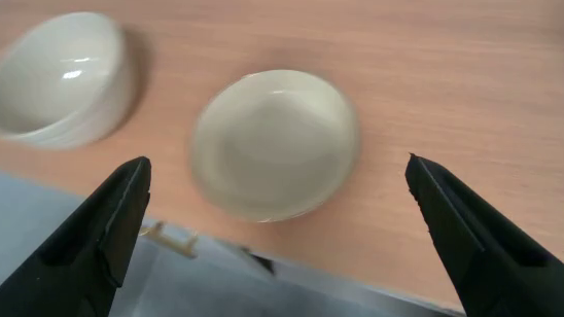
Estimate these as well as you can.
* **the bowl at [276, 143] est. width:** 14.8 centimeters
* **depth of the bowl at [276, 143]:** 31.3 centimeters
